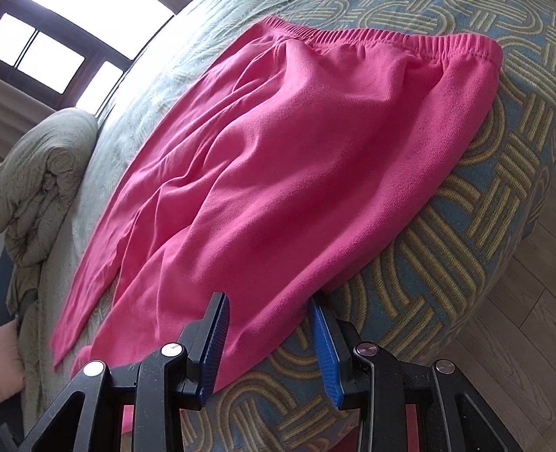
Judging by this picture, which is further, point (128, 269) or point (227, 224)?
point (128, 269)

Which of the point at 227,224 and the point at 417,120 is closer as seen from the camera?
the point at 417,120

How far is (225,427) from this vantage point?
0.127 m

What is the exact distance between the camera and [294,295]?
113 millimetres

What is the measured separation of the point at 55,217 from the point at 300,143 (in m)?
1.070

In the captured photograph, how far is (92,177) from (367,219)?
0.775m

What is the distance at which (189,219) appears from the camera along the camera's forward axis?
0.189 meters

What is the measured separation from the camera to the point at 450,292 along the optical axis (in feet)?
0.300

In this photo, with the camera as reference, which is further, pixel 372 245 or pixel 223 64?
pixel 223 64

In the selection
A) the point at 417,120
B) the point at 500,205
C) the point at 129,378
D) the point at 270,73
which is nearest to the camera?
the point at 129,378

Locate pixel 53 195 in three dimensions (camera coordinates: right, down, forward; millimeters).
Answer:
(-843, -120, 749)

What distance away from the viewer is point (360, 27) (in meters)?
0.171

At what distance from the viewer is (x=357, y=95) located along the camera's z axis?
118 mm

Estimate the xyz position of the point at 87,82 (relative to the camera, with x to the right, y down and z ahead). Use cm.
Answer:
(-167.3, -129.0, 168.5)

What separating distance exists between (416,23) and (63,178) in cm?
102.8

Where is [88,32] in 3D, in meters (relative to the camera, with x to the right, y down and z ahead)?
(-1.601, -1.675, 1.415)

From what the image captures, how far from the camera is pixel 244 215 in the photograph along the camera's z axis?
13.7 cm

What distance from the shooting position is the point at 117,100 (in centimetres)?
96.0

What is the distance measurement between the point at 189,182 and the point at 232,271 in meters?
0.105

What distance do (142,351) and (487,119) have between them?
0.270 m

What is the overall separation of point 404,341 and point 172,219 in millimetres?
176

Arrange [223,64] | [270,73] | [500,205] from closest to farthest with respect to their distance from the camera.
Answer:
1. [500,205]
2. [270,73]
3. [223,64]

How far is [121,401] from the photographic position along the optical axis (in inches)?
2.38
